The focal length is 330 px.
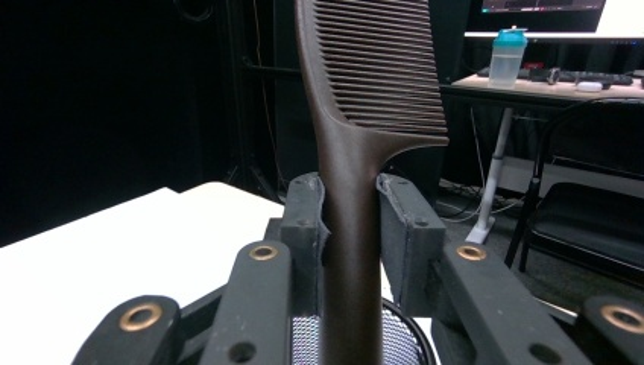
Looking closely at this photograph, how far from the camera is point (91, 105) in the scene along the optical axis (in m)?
1.080

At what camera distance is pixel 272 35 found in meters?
1.484

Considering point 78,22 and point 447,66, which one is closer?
point 78,22

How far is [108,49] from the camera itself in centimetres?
108.1

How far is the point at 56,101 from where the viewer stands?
100.0cm

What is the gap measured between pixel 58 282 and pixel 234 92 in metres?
1.126

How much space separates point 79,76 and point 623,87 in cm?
162.6

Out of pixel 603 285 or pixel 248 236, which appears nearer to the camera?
pixel 248 236

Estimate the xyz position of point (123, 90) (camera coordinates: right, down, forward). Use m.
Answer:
(-0.693, -0.326, 1.152)

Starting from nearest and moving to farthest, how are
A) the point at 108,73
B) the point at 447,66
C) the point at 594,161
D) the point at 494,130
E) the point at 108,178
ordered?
the point at 594,161 → the point at 108,73 → the point at 108,178 → the point at 447,66 → the point at 494,130

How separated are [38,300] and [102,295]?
5.8 centimetres

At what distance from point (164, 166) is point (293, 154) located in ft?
1.942

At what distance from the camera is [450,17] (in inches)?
51.03

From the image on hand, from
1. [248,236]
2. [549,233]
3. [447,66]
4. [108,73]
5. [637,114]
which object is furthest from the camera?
[447,66]

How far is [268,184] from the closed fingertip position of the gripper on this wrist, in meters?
1.510

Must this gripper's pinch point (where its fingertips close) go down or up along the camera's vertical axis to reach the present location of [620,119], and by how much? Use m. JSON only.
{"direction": "up", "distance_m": 0.136}

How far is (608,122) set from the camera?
2.218ft

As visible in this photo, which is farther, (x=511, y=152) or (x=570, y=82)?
(x=511, y=152)

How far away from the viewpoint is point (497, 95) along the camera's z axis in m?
0.856

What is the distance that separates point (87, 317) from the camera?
11.82 inches

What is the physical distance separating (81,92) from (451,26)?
1356 millimetres

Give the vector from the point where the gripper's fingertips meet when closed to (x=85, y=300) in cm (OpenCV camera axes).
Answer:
(-23.9, 10.6, 20.7)

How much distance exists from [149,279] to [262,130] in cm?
128.5

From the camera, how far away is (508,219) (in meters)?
1.684

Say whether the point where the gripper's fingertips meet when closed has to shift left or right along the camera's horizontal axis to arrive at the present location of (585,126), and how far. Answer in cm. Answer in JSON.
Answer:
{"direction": "right", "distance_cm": 57.4}

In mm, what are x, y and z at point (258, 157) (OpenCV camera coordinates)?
(-299, -125, 1600)

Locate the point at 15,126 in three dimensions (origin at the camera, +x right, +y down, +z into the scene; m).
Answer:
(-0.869, -0.160, 0.934)
